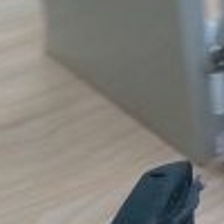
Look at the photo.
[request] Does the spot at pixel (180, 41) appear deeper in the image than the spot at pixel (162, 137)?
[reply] No.
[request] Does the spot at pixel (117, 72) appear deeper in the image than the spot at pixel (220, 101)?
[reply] Yes.
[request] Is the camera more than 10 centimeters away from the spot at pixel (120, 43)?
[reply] Yes.
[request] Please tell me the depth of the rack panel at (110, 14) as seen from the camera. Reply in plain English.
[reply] In this image, the depth of the rack panel at (110, 14) is roughly 21 centimeters.
